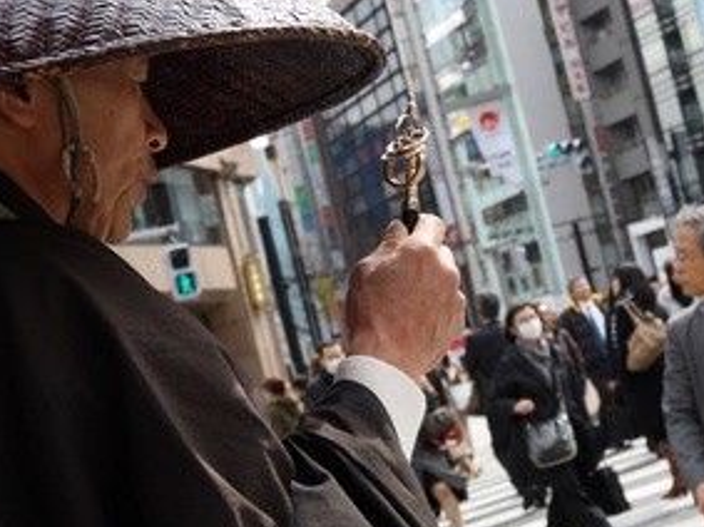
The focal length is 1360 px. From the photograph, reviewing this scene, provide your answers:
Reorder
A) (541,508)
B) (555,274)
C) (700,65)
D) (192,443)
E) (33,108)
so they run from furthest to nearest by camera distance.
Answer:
(555,274), (700,65), (541,508), (33,108), (192,443)

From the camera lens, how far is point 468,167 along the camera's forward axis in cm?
7469

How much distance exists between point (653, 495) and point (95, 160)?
9895 millimetres

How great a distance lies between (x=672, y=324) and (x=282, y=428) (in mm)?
5205

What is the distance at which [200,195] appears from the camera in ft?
102

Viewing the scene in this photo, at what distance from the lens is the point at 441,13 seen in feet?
260

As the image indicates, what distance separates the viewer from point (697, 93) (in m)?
61.4

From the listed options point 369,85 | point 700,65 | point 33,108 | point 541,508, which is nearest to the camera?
point 33,108

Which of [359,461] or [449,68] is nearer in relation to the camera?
[359,461]

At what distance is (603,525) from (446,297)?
7101 mm

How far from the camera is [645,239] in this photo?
62.3 meters

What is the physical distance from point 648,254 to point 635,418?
170 feet

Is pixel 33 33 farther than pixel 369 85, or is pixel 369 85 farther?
pixel 369 85

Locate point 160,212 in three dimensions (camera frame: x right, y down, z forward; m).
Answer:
(-3.99, -1.05, 29.02)

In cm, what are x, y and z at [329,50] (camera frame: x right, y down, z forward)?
(-3, -29, 191)

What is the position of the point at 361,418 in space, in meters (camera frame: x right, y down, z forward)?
(0.01, 0.18, 1.54)

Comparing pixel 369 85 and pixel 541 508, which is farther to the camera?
pixel 541 508

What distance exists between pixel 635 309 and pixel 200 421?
9.66 m

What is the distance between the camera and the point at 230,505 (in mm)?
1237

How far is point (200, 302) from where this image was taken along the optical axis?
3219 centimetres

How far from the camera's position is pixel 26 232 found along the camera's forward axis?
4.43 ft

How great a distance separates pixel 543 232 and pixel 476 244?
5.70 meters

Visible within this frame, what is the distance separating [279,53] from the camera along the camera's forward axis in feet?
6.39
